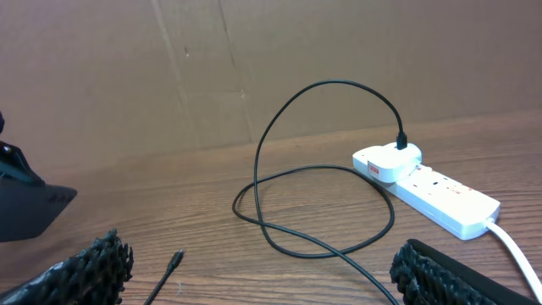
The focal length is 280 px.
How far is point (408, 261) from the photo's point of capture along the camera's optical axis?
9.2 centimetres

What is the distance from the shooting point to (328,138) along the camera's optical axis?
0.596 m

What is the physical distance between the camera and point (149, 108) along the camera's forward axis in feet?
2.195

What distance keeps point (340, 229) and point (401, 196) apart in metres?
0.098

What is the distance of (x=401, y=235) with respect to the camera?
32.3cm

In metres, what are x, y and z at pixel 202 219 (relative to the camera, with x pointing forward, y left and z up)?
(0.427, 0.102, -0.105)

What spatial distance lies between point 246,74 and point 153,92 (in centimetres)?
23.3

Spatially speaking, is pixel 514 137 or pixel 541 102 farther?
pixel 541 102

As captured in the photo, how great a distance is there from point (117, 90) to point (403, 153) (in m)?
0.639

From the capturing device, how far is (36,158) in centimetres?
78.9

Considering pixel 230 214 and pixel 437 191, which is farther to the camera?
pixel 230 214

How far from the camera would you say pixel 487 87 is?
53.9 cm

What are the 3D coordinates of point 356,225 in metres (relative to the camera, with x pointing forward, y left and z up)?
(0.350, -0.113, -0.095)

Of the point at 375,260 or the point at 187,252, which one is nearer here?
the point at 375,260

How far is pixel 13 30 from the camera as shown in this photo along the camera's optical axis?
0.638 m

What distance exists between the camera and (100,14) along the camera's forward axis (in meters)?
0.593

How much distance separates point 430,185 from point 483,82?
337 mm
